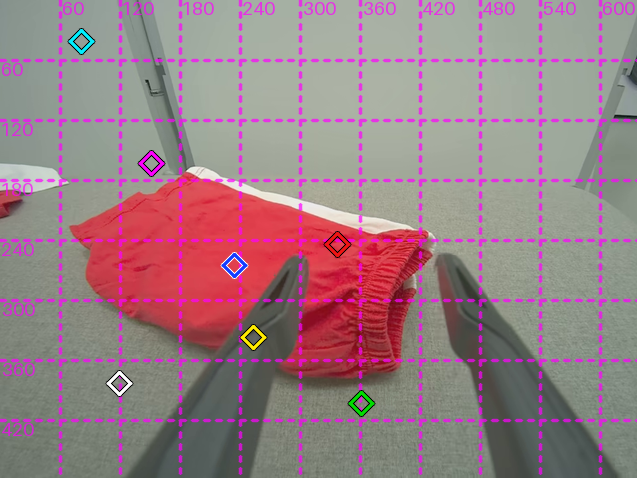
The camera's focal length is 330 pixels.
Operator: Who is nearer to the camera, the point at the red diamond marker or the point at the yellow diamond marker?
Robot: the point at the yellow diamond marker
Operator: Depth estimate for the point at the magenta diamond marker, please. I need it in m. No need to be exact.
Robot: 0.83 meters
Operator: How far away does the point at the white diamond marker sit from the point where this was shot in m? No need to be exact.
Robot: 0.22 meters
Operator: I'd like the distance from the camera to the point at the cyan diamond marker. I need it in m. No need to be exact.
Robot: 0.70 meters
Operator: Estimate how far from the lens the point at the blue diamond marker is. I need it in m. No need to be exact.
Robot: 0.26 meters
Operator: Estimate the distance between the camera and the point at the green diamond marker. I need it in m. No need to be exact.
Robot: 0.19 meters
